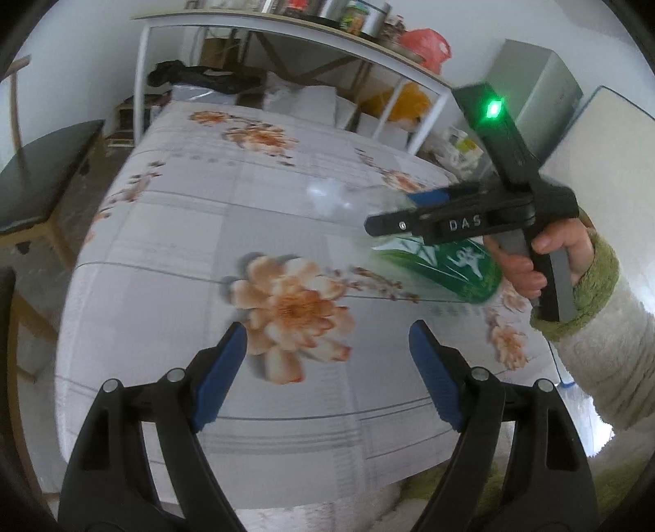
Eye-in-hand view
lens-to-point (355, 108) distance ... 120.4 cm.
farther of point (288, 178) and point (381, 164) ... Point (381, 164).
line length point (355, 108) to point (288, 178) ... 117.7 cm.
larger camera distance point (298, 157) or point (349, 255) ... Point (298, 157).
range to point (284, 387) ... 14.5 cm.
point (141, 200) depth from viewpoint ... 19.4 cm.
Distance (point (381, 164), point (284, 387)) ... 43.3 cm.
